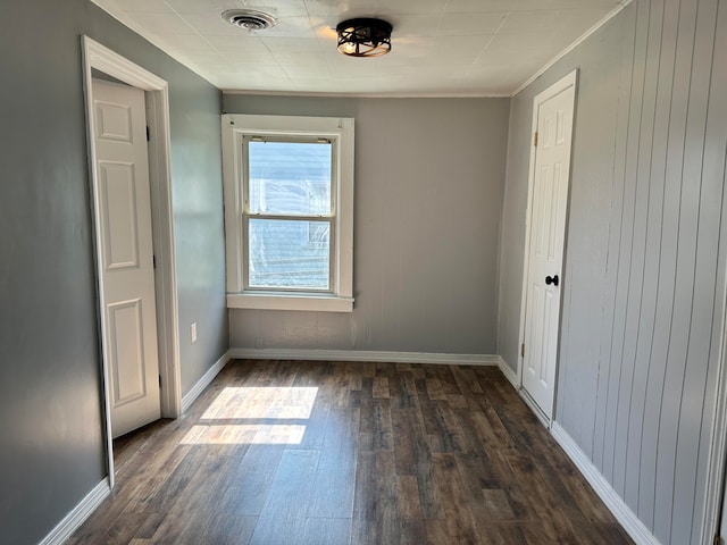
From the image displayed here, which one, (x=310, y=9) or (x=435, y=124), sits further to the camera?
(x=435, y=124)

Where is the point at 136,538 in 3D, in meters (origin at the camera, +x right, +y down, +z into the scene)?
(-0.94, 1.11, 1.89)

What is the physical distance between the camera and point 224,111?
12.4 ft

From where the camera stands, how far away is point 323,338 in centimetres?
408

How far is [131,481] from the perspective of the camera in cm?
228

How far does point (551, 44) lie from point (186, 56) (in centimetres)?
214

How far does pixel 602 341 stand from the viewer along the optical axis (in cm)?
220

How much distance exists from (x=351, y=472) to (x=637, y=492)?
51.4 inches

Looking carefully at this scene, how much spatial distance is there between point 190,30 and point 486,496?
109 inches

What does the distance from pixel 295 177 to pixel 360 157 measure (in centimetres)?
58

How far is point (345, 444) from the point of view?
8.71 ft

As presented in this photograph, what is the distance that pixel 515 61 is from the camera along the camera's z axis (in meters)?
2.82

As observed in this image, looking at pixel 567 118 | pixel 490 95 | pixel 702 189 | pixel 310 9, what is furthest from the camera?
pixel 490 95

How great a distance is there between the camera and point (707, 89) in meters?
1.53

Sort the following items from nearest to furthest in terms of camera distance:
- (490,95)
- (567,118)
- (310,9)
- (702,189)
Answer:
(702,189), (310,9), (567,118), (490,95)

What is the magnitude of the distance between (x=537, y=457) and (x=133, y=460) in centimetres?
224

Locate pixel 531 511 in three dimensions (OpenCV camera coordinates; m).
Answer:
(0.77, 1.10, 2.09)

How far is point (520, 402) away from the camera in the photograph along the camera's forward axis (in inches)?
129

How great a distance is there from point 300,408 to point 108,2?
2505mm

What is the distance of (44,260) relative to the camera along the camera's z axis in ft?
5.65

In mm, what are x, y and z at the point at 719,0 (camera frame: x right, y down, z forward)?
(1159, -885, 1478)

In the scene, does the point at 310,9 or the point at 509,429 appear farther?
the point at 509,429

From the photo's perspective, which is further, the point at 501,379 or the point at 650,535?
the point at 501,379
